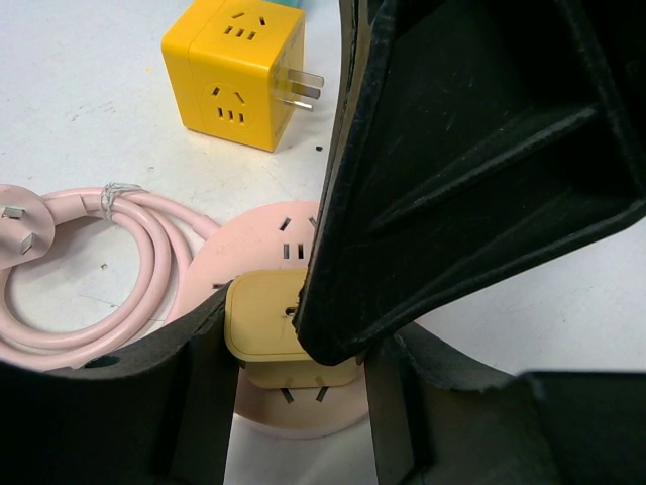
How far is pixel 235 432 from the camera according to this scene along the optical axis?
16.2cm

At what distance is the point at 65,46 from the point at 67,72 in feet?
0.09

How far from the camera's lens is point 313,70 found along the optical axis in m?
0.28

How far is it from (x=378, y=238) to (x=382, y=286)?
11mm

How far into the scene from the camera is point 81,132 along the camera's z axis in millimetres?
236

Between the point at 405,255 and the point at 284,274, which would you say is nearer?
the point at 405,255

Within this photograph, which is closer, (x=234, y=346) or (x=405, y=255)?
(x=405, y=255)

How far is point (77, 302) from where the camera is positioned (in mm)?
184

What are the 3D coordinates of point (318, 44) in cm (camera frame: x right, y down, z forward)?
(-0.2, -15.2, 29.8)

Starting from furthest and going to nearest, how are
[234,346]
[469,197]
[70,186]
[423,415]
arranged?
[70,186] > [234,346] > [469,197] > [423,415]

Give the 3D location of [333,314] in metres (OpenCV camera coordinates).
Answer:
(0.003, 0.016, 0.089)

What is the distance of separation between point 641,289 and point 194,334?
9.22 inches

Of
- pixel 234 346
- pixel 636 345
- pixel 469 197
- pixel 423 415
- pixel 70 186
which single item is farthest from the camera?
pixel 70 186

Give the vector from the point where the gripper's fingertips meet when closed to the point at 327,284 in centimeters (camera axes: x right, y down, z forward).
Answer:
(0.7, -0.9, -6.3)

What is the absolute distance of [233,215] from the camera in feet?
0.71

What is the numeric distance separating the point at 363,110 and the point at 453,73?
0.060 ft

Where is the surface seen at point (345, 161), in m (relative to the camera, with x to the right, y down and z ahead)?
(0.005, -0.016, 0.077)

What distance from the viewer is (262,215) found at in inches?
7.15

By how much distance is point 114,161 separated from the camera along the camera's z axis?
22.8 centimetres

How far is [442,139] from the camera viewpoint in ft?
0.25

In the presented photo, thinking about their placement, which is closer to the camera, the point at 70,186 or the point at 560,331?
the point at 560,331

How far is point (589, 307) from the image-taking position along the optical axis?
0.20 metres

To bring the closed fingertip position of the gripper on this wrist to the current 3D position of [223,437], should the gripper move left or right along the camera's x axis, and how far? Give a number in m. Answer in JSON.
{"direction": "left", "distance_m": 0.022}

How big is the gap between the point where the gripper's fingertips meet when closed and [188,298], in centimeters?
4.9

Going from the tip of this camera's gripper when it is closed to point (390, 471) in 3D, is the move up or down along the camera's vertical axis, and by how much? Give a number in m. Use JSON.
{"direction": "down", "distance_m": 0.032}

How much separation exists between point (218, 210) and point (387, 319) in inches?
5.85

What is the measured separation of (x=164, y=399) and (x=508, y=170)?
0.08 meters
